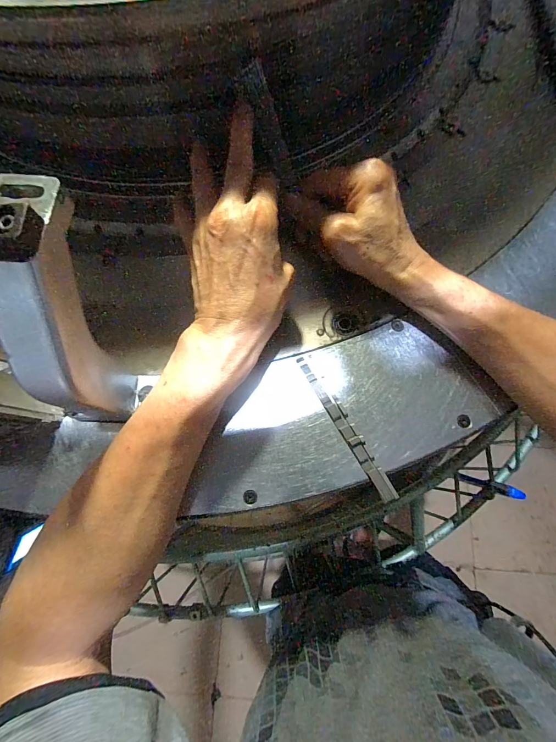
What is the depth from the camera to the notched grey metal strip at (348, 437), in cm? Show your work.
Edge pixels: (301, 355), (392, 501)
True span across the line of sight: about 14.6 cm
Apparent span = sqrt((392 - 301)^2 + (501 - 355)^2) = 172 px
Focal length: about 340 px
Distance = focal length * true span / apparent span = 340 * 14.6 / 172 = 28.9 cm
